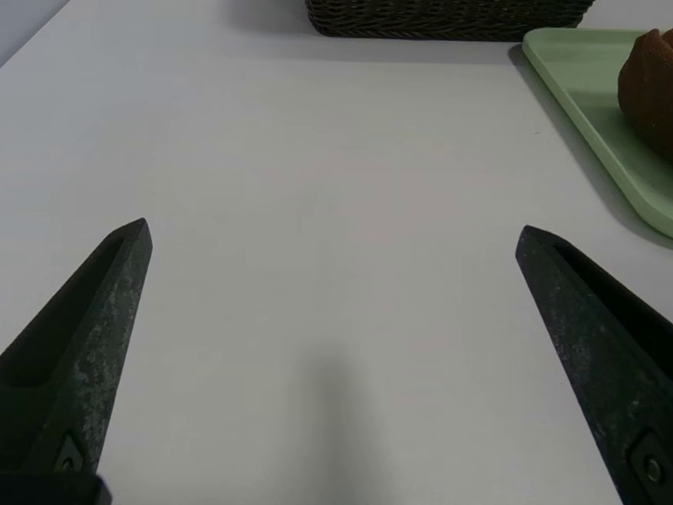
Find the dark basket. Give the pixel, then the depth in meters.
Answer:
(457, 1), 0.417 meters

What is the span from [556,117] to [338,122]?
15.3 cm

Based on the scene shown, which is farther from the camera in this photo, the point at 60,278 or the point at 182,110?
the point at 182,110

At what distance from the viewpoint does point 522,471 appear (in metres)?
0.177

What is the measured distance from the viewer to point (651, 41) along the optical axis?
12.50 inches

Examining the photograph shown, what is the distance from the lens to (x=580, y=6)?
42.9cm

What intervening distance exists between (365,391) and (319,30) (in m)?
0.355

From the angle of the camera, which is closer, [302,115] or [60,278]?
[60,278]

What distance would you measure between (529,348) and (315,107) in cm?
22.0

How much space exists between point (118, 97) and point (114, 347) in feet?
1.022

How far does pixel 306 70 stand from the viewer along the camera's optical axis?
1.289 ft

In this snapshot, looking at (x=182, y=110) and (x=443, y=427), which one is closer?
(x=443, y=427)

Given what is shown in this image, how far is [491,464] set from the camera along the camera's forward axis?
178 mm

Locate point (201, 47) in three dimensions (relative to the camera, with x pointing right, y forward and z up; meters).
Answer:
(-0.117, 0.418, 0.177)

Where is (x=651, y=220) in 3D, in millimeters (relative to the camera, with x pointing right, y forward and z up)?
(164, 272, 17)

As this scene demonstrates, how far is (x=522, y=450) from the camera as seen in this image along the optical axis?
18.2cm

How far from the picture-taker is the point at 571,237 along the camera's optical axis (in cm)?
26.6

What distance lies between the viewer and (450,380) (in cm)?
20.0
